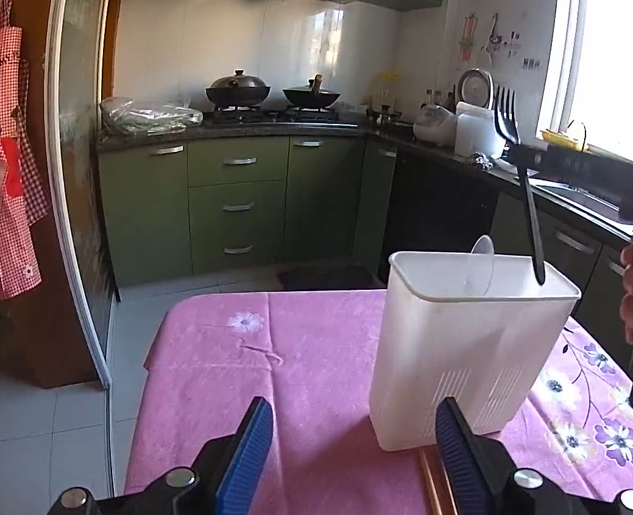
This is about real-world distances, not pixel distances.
<question>Any idea how far point (x=334, y=14) is from point (x=486, y=203)?</question>
<answer>about 165 cm</answer>
<question>Estimate depth: point (x=378, y=430).</question>
<answer>about 28 cm</answer>
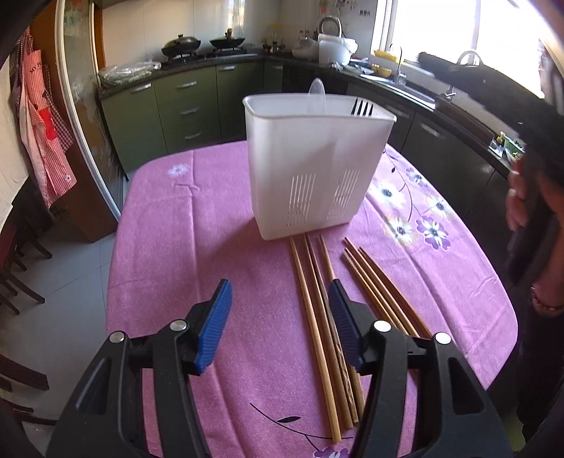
<question>Any idea how far point (x=320, y=282) is from point (x=102, y=286)?</question>
<answer>about 126 cm</answer>
<question>Estimate depth: point (x=329, y=378).</question>
<answer>about 17 cm</answer>
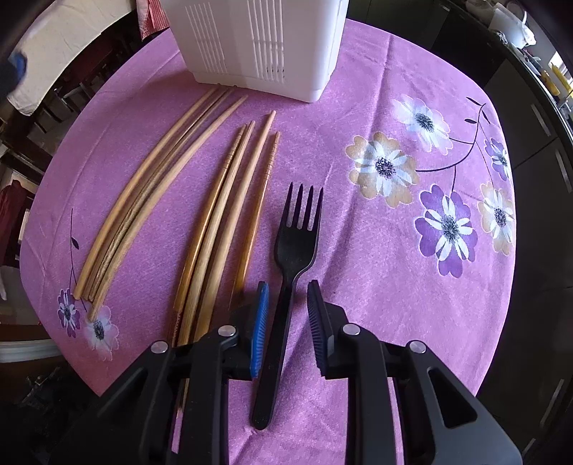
<question>Any idea how far point (x=382, y=130) is from point (x=420, y=132)?</question>
<answer>about 4 cm</answer>
<question>Estimate depth: point (x=457, y=138).</question>
<answer>about 16 cm</answer>
